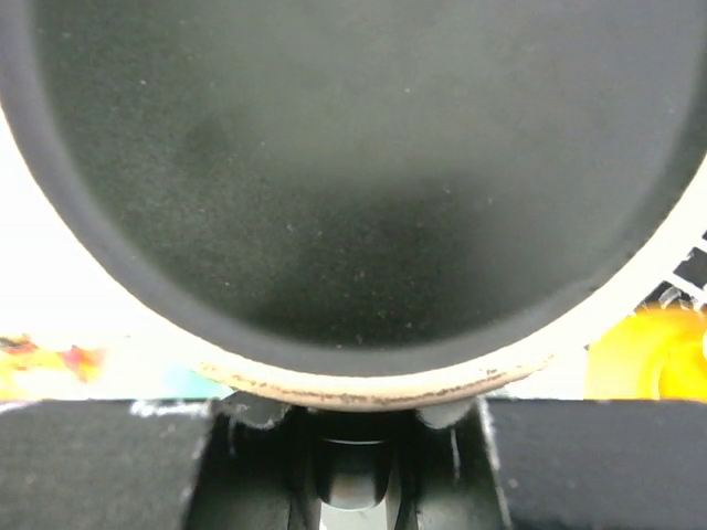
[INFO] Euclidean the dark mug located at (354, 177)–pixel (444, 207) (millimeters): 13
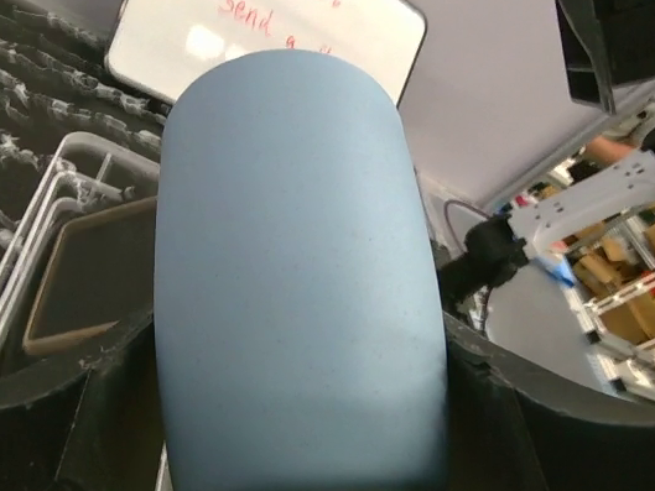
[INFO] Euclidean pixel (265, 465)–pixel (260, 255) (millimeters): 37
